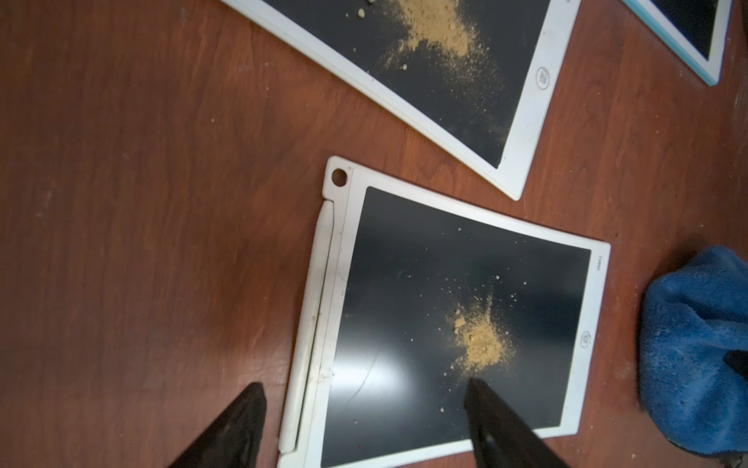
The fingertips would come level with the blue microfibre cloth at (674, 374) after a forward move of 94 mm.
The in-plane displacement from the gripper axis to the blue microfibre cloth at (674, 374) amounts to 270 mm right and 113 mm down.
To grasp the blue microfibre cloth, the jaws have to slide right.
